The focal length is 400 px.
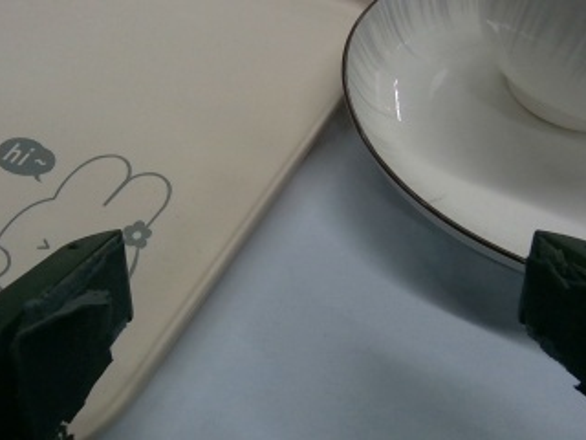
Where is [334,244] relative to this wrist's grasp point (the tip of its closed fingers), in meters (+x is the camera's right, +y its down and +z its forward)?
(0.009, 0.003, 0.045)

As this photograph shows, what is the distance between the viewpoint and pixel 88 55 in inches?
8.53

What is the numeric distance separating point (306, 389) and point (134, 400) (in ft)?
0.187

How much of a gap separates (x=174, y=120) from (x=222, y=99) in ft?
0.083

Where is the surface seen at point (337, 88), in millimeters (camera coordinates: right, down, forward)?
(22, -65, 197)

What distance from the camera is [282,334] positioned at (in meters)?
0.141

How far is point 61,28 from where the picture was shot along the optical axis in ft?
0.755

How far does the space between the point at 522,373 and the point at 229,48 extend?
0.656ft

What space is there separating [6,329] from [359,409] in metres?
0.106

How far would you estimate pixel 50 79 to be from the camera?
208mm

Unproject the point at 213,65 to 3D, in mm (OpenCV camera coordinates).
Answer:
(-42, -82, 209)

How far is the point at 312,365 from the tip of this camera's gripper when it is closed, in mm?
49

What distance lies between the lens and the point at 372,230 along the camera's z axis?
0.161 m

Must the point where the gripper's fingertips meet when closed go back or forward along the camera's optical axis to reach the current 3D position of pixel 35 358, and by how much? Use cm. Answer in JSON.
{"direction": "back", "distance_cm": 5.4}

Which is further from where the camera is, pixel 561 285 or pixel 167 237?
pixel 167 237

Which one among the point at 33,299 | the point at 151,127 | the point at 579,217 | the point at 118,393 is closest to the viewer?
the point at 33,299

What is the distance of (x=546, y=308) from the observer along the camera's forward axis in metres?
0.080

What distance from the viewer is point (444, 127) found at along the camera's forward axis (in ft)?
0.583

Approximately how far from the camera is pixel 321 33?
0.720 feet

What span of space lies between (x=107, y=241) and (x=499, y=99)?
0.181 m

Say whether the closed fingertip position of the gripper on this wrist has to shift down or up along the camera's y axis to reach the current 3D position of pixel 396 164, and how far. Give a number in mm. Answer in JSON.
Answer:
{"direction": "up", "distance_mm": 29}

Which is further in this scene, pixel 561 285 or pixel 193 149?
pixel 193 149

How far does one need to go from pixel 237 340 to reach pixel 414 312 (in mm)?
64

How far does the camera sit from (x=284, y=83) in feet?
0.657

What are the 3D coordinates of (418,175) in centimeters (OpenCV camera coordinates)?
(5.1, -1.8, 16.1)

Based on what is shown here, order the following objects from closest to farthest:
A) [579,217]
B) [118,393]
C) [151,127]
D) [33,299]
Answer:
[33,299] < [118,393] < [579,217] < [151,127]

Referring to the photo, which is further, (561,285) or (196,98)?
(196,98)
